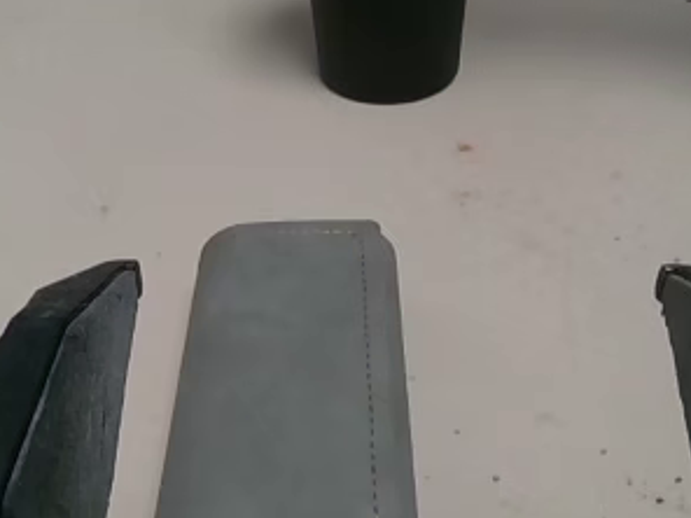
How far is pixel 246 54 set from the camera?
405 mm

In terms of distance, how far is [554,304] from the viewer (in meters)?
0.28

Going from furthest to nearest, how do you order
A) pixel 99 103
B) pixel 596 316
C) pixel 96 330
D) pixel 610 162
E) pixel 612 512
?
pixel 99 103, pixel 610 162, pixel 596 316, pixel 612 512, pixel 96 330

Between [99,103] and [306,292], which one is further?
[99,103]

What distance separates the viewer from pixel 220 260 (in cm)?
25.7

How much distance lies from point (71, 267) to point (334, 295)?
10.1 cm

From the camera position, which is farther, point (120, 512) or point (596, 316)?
point (596, 316)

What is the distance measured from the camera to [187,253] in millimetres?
300

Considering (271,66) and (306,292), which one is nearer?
(306,292)

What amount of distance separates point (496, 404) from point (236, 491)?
8.1 centimetres

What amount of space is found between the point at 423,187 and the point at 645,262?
7.9cm

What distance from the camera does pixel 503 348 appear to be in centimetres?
26.5

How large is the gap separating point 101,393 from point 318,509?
4.04 inches

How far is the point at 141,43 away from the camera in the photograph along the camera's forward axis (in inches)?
16.37

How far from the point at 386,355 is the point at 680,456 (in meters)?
0.08

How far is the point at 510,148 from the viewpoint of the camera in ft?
1.12

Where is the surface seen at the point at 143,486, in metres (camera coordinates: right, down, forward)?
(-0.051, 0.057, 0.231)

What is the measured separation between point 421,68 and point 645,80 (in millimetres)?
95

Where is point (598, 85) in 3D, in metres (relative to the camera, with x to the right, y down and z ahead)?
(0.103, -0.072, 0.373)

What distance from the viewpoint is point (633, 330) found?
26.9 centimetres

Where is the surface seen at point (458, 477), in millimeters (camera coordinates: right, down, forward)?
(28, 54, 232)

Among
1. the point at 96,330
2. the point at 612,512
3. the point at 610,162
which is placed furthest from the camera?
the point at 610,162

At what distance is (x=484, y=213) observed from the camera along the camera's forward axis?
1.024 feet
